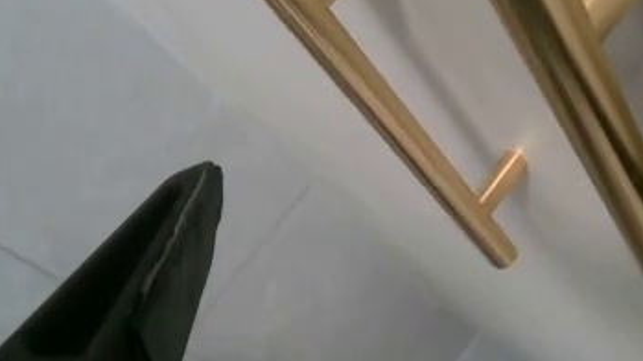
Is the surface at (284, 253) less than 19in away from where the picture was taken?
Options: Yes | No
No
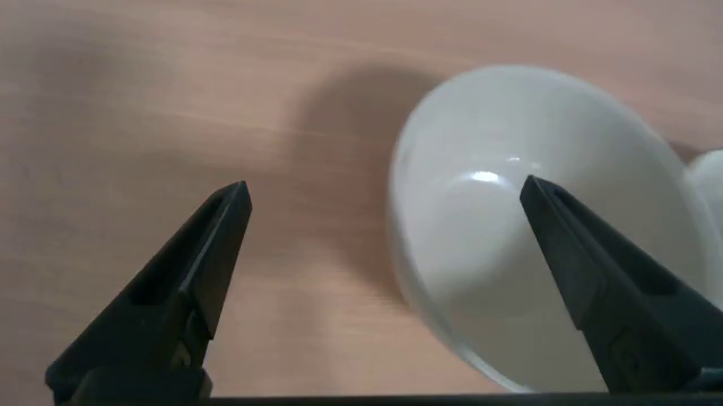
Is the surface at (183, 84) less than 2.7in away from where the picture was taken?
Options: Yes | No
No
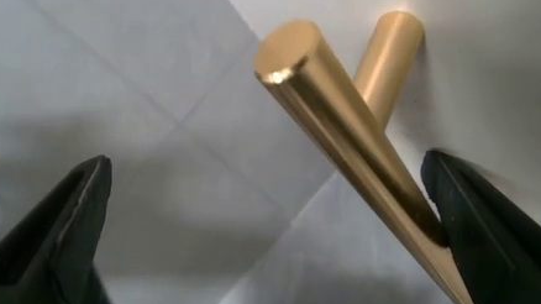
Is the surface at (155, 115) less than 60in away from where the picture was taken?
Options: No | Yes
Yes
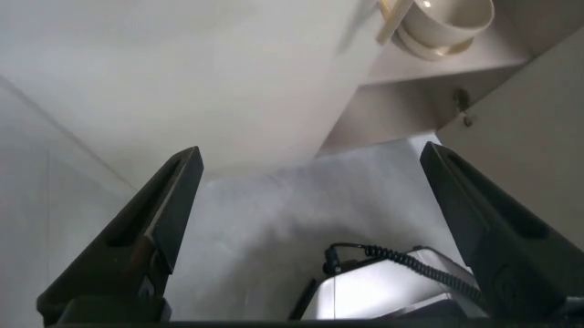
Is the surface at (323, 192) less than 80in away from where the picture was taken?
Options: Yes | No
Yes
